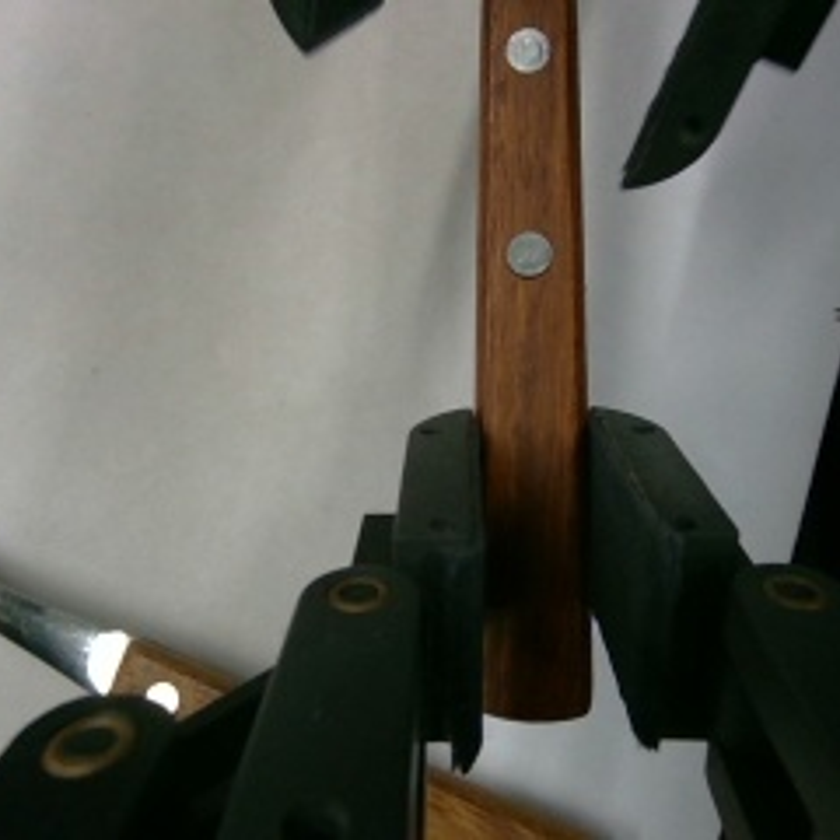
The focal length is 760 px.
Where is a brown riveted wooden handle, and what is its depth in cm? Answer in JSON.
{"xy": [533, 362], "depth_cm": 8.6}
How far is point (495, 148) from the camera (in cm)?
8.7
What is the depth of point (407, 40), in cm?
16.0
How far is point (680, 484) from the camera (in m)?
0.08
